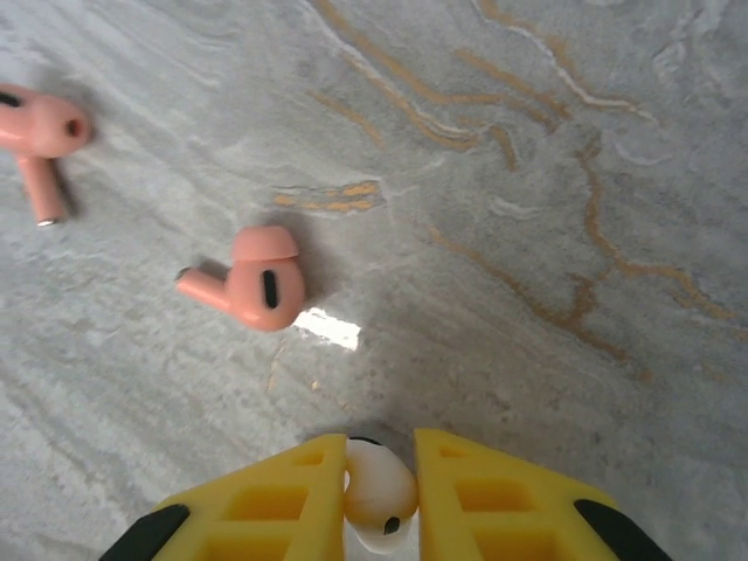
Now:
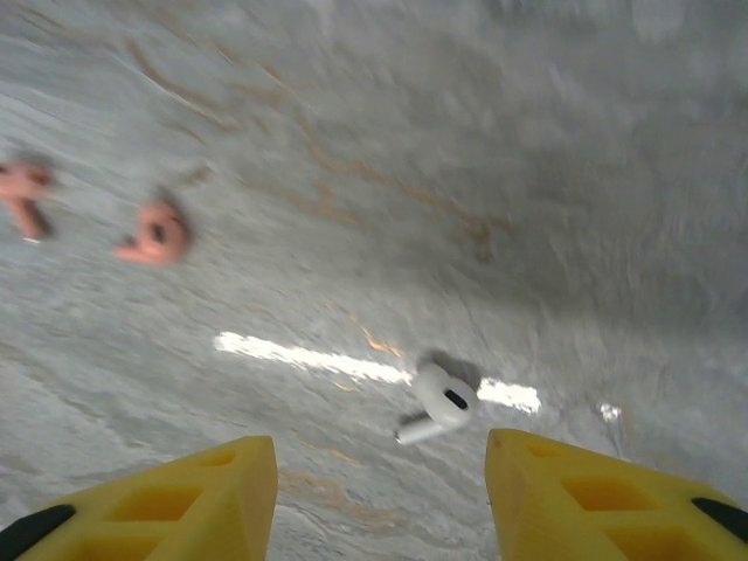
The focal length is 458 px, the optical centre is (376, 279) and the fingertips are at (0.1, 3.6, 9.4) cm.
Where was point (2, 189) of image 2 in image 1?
[10, 131]
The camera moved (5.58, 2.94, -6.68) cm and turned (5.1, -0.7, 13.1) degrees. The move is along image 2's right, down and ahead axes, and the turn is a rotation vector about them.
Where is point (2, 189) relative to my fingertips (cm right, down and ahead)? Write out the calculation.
In image 1: (10, 131)
Lens distortion: small
Without the rotation = (10, 131) rotated by (-5.1, 0.7, -13.1) degrees = (6, 259)
Disparity in y = 259 − 189 = 70 px
Pixels from centre = 259 − 279 = -20 px
Depth = (focal length × move down − pixels from centre × move ahead) ÷ disparity = (458 × 2.94 − (-20) × (-6.68)) ÷ 70 = (1346.52 − 133.6) ÷ 70 = 1212.92 ÷ 70 = 17.3 cm
Right of the camera ≈ -14.3 cm
Down from the camera ≈ -3.5 cm
From the fingertips = (right, down, depth) − fingertips = (-14.3, -3.5, 17.3) − (0.1, 3.6, 9.4) = (-14.4, -7.1, 7.9) cm
Between the fingers? no
